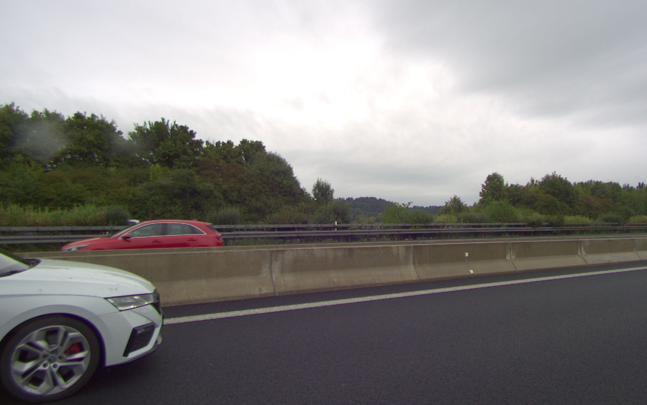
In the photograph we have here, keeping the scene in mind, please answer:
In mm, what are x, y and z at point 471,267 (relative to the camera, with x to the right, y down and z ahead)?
(3673, 1569, 9902)

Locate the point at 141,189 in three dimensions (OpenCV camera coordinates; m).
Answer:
(-17.87, -1.20, 39.67)

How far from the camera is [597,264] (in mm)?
11929

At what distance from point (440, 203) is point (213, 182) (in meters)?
48.5

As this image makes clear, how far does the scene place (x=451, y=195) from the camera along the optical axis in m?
79.5

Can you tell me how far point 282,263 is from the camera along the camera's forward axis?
298 inches

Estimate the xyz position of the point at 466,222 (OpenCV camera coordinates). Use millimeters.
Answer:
(12067, 1657, 33718)

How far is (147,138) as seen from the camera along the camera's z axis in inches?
1938

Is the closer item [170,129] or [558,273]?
[558,273]

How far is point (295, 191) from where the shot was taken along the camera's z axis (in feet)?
173

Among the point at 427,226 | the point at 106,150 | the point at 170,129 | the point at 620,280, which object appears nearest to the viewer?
the point at 620,280

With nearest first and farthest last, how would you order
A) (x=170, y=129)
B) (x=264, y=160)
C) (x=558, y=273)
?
(x=558, y=273)
(x=170, y=129)
(x=264, y=160)

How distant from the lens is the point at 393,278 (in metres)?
8.64

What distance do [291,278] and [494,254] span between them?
19.9 ft

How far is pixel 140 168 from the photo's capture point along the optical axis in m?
43.3

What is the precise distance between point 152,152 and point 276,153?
15.9m

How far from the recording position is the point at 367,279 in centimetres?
827

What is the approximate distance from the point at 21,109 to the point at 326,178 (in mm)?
36660

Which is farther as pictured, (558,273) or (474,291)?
(558,273)

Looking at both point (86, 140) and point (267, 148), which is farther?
point (267, 148)

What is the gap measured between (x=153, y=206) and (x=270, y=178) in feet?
49.3

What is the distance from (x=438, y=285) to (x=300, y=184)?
183 ft

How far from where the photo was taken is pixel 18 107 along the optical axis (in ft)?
144
